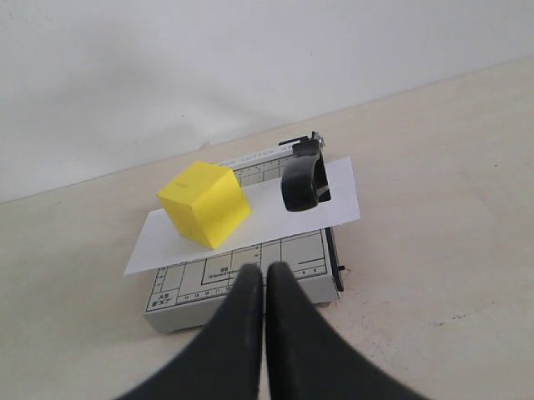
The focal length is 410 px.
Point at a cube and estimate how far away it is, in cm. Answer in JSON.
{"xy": [204, 203], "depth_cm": 39.4}
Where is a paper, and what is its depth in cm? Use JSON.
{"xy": [160, 247], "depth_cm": 44.6}
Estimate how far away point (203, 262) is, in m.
0.406
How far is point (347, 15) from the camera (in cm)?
55.8
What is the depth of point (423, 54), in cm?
58.7
